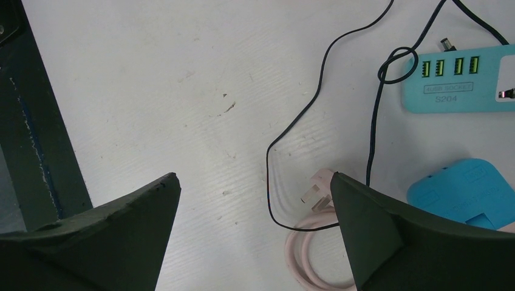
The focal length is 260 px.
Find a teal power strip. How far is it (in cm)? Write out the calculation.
Pixel: (462, 80)
Edge pixels: (458, 50), (459, 111)
Size in pixels = sqrt((459 - 458)^2 + (111 - 50)^2) = 61 px
Real size: about 4.8 cm
Depth = focal length * real size / size in pixels = 260 * 4.8 / 61 = 20.5 cm
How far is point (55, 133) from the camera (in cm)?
37.1
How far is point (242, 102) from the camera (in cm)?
29.6
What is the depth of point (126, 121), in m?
0.338
